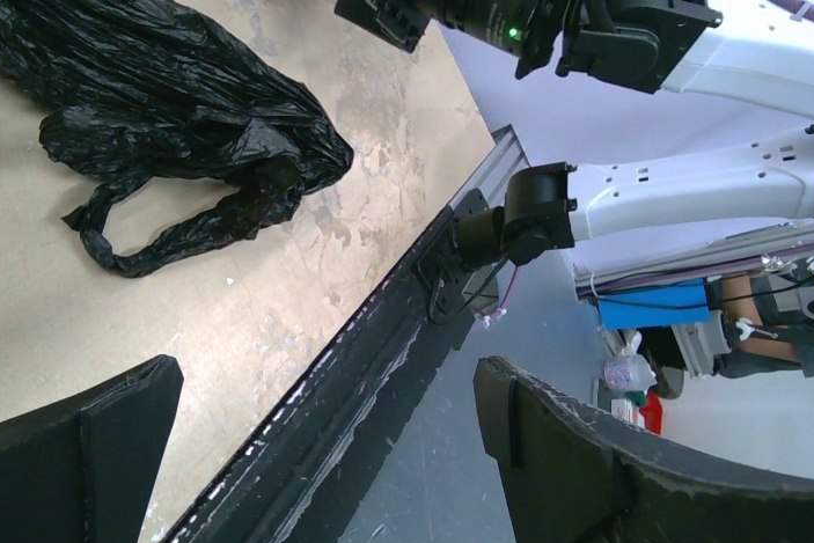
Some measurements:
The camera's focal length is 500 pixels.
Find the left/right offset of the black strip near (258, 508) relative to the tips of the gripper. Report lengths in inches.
Roughly 2.5 in left for the black strip near (258, 508).

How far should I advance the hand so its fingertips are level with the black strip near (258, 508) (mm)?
Roughly 37 mm.

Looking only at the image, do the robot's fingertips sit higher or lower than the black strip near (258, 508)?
The robot's fingertips are higher in the image.

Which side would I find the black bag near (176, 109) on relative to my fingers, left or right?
The answer is left.

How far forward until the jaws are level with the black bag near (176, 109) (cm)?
20.6 cm from the fingertips.

